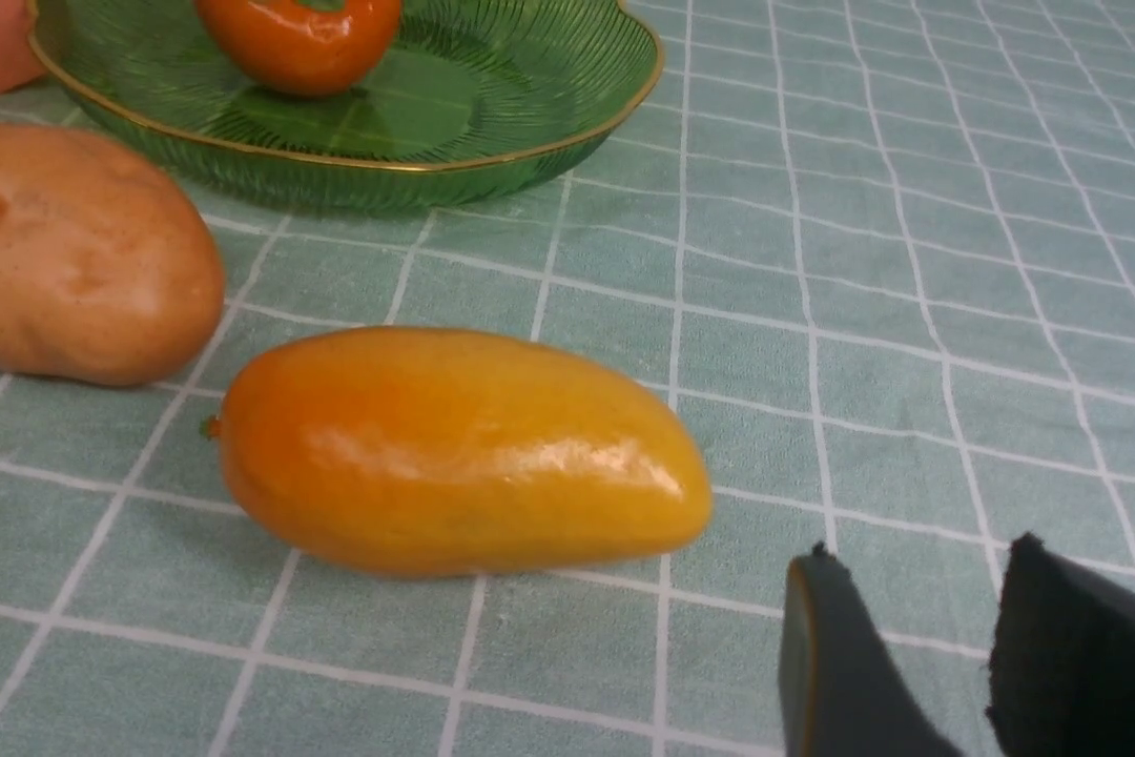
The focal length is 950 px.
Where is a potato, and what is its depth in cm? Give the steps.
Pixel: (41, 253)
Opposite edges: (26, 373), (60, 127)
Span in the image = sqrt((60 - 26)^2 + (373 - 127)^2) = 248 px
Real span ≈ 6.6 cm
Distance from the camera = focal length * real span / span in the image = 950 * 6.6 / 248 = 25.3 cm
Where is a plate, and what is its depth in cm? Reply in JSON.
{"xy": [508, 80], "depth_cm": 44.4}
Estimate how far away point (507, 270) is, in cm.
33.7
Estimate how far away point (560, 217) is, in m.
0.366
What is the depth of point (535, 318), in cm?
32.1
